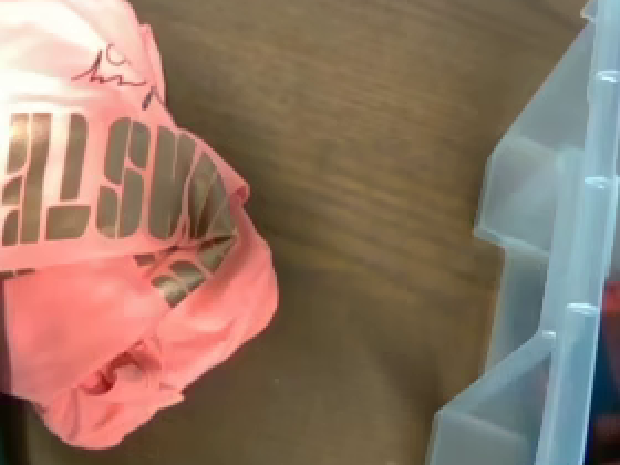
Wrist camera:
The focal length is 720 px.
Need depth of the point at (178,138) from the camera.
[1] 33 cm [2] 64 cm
[1] 33 cm

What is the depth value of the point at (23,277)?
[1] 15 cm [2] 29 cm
[2] 29 cm

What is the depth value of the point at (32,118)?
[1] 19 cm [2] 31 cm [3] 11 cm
[2] 31 cm

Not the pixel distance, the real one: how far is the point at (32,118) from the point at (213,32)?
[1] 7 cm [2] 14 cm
[2] 14 cm

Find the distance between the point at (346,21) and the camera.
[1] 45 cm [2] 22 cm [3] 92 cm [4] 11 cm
[1] 45 cm

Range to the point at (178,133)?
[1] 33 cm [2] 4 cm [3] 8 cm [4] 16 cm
[1] 33 cm

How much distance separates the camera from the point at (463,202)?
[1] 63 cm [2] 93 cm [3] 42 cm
[3] 42 cm

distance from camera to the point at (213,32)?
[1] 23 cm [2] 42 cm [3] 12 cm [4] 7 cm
[2] 42 cm

